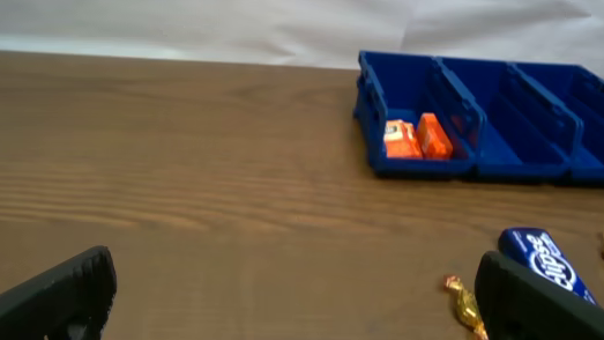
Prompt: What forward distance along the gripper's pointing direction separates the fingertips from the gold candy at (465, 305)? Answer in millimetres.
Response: 127 millimetres along the approach axis.

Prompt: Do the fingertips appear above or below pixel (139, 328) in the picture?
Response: The fingertips appear above pixel (139, 328) in the picture.

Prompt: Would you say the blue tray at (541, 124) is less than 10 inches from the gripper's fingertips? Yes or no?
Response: No

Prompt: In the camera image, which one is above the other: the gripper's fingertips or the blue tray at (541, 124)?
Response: In the camera image, the blue tray at (541, 124) is above the gripper's fingertips.

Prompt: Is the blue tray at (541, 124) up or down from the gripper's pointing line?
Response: Go down.

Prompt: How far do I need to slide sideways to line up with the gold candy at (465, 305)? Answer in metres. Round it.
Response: It comes to 0.12 metres to the right.

